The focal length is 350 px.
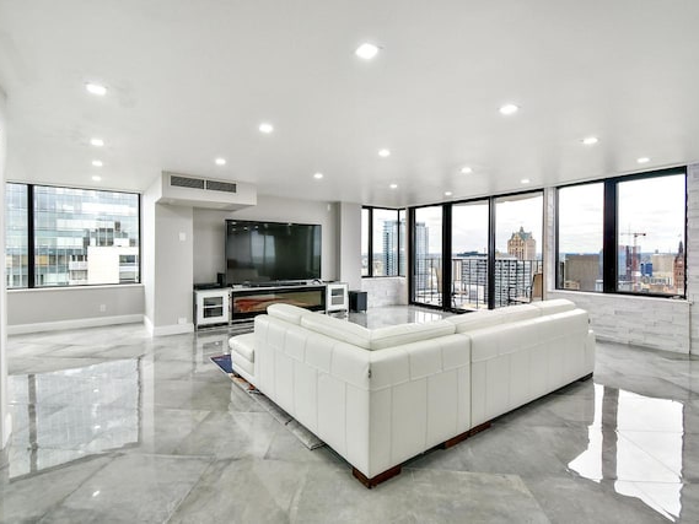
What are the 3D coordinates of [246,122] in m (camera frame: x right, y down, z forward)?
(-0.91, -1.23, 3.05)

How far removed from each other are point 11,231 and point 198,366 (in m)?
4.38

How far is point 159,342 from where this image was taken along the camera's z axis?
488cm

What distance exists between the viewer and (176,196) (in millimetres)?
4859

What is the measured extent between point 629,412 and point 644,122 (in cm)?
245

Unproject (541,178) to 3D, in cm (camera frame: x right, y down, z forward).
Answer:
(285, -125, 533)

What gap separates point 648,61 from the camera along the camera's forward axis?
2.13 m

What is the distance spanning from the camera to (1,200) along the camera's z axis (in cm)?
221

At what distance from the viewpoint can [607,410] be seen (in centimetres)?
292

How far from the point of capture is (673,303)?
185 inches

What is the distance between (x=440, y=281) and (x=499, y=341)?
552 cm

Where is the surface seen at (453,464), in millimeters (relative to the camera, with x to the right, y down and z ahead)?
(628, 1227, 2140)

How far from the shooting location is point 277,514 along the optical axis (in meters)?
1.70

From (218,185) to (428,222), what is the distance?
16.1 feet

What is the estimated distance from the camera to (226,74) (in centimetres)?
222

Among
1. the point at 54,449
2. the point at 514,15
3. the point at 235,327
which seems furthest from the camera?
the point at 235,327

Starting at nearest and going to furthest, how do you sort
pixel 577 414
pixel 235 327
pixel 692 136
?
pixel 577 414
pixel 692 136
pixel 235 327

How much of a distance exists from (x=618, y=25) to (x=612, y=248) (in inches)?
176

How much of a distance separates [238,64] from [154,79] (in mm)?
631

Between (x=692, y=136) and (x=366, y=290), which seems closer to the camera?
(x=692, y=136)

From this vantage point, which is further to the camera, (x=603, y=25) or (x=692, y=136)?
(x=692, y=136)

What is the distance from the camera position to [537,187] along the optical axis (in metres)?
5.94

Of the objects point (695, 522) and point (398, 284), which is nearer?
point (695, 522)
